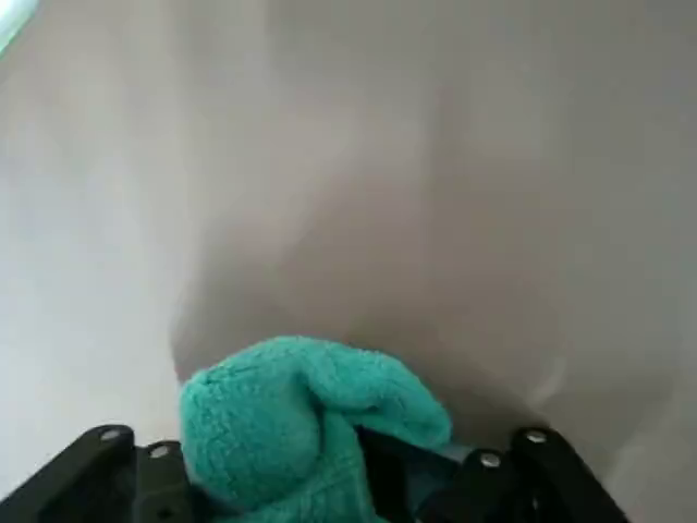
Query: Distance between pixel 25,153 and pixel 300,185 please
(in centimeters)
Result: 8.8
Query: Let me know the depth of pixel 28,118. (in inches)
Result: 4.8
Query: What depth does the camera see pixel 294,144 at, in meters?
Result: 0.106
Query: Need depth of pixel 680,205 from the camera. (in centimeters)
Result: 9.1
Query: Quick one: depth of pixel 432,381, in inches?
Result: 4.8
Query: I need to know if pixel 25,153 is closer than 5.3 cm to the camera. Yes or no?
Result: no
